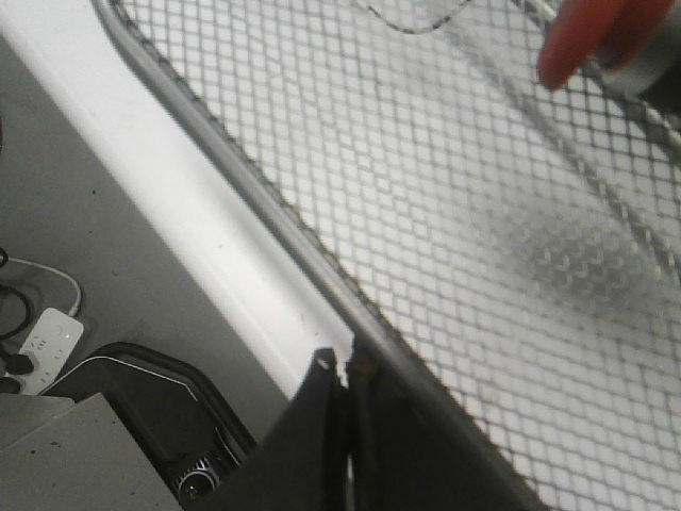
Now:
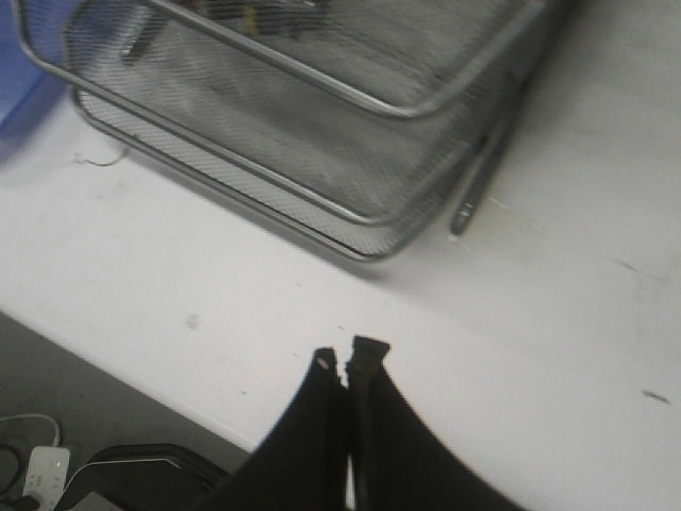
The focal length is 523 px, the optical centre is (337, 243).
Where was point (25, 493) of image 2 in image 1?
[22, 351]
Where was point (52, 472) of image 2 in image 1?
[58, 342]
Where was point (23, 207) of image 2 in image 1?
[249, 52]
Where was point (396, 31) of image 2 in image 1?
out of view
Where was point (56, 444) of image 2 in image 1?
[72, 313]
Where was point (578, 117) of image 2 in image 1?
out of view
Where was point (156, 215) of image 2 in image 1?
[474, 160]
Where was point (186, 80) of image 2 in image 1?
out of view
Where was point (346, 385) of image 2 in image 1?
on the gripper
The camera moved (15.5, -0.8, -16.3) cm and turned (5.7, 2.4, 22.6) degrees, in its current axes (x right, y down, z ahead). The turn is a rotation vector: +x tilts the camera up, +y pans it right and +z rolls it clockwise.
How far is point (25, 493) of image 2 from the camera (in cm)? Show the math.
Match in image 1: (22, 351)
Lens distortion: small
With the camera's turn undone = (22, 351) rotated by (-5.7, -2.4, -22.6) degrees = (60, 535)
Shift in y = 535 - 493 = 42 px
Pixels from centre = 535 - 243 = 292 px
Depth = (focal length * move down - pixels from centre * move ahead) / shift = (523 * (-0.8) - 292 * (-16.3)) / 42 = (-418.4 - (-4759.6)) / 42 = 4341.2 / 42 = 103.4 cm
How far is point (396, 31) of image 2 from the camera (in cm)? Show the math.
Match in image 1: out of view, so can't triangulate
Depth ≈ 37.6 cm
